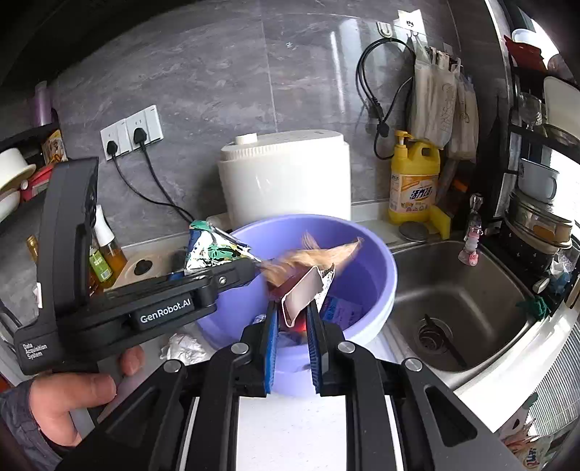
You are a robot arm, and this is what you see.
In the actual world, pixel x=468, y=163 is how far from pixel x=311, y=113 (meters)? It's about 0.462m.
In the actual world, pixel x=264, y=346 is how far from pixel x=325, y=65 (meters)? It's about 0.535m.
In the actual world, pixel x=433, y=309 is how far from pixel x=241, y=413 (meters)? It's about 0.521m.
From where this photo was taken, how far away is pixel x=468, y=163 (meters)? Close to 0.448m.
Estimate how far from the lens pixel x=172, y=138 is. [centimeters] 40.9cm or so.
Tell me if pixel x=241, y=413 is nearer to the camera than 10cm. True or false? False
